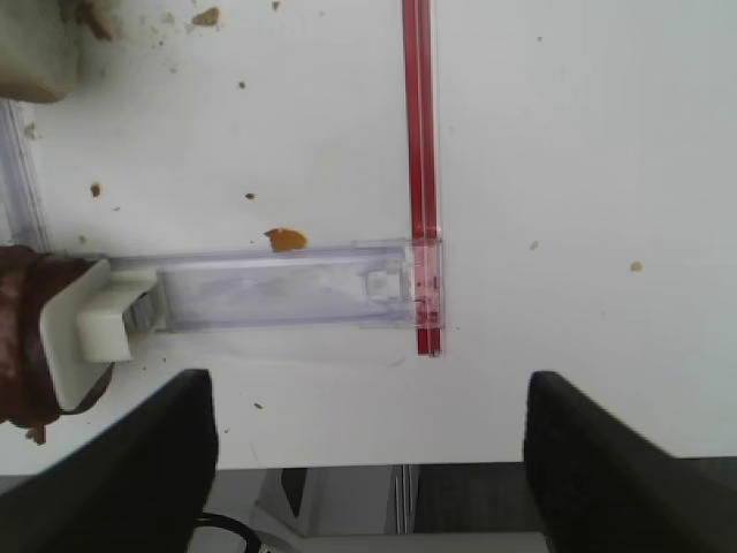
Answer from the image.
What's the camera's distance to the spot at pixel (296,407)?
=> 10.1 in
i need the depth for the spot at pixel (532,103)
=> 8.4 in
Please tell me the depth of the spot at pixel (51,537) as seen from the camera.
=> 2.5 in
Determine whether the spot at pixel (629,230) is located at a distance greater than 4 in from the camera.
=> yes
